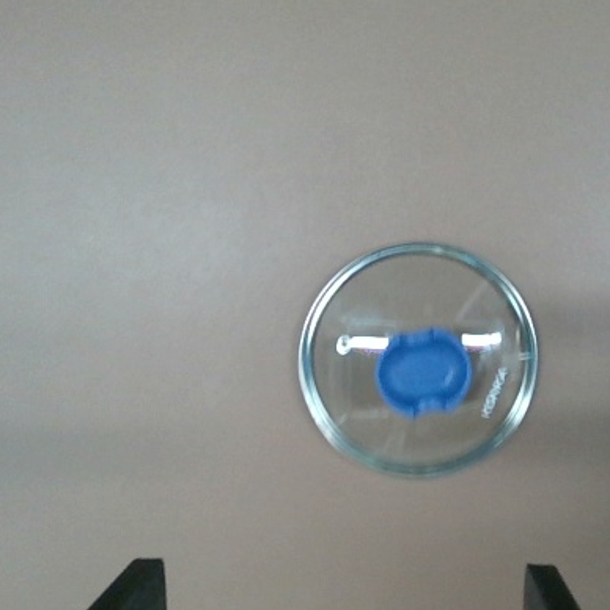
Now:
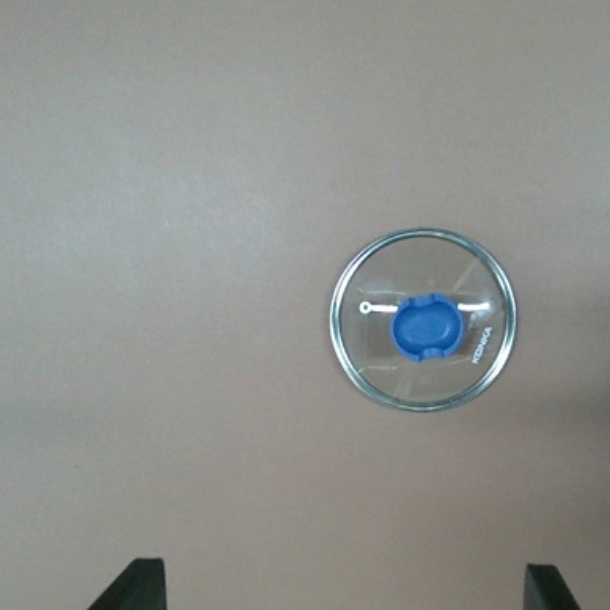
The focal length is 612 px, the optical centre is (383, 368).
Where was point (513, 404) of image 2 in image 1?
[534, 464]
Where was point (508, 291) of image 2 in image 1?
[526, 317]
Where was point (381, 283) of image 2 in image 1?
[364, 312]
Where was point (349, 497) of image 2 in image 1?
[328, 581]
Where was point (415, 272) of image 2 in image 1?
[408, 298]
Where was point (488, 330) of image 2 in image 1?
[502, 372]
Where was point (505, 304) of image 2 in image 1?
[522, 332]
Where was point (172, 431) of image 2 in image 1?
[102, 500]
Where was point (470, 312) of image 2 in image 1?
[479, 348]
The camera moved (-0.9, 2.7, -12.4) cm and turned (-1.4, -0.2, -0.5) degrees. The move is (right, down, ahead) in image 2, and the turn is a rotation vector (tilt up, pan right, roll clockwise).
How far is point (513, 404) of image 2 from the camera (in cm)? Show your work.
In image 1: (534, 464)
Lens distortion: small
With the camera's turn undone = (534, 464) rotated by (1.4, 0.2, 0.5) degrees = (535, 450)
Shift in y = 450 - 404 = 46 px
Pixels from centre = 450 - 368 = 82 px
Depth = (focal length × move down - pixels from centre × move ahead) / shift = (612 × 2.7 - 82 × (-12.4)) / 46 = (1652.4 - (-1016.8)) / 46 = 2669.2 / 46 = 58.0 cm
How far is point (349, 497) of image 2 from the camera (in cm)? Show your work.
In image 1: (328, 581)
Lens distortion: small
With the camera's turn undone = (328, 581) rotated by (1.4, 0.2, 0.5) degrees = (329, 564)
Shift in y = 564 - 497 = 67 px
Pixels from centre = 564 - 368 = 196 px
Depth = (focal length × move down - pixels from centre × move ahead) / shift = (612 × 2.7 - 196 × (-12.4)) / 67 = (1652.4 - (-2430.4)) / 67 = 4082.8 / 67 = 60.9 cm
